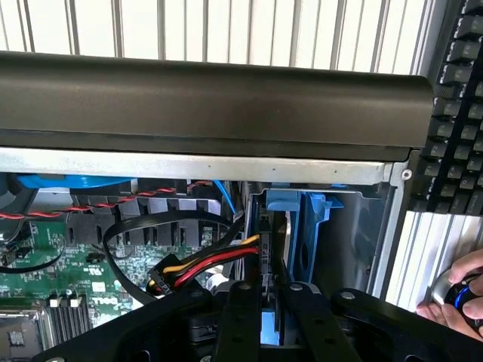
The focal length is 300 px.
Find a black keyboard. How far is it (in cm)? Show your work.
Position in the image: (448, 179)
Opposite edges: (446, 20), (446, 213)
Size in pixels = 213 - 20 = 193 px
True size ≈ 18.0 cm
Distance = focal length * true size / size in pixels = 300 * 18.0 / 193 = 28.0 cm
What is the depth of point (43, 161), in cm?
12.6
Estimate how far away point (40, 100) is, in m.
0.118
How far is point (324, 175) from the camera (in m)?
0.133
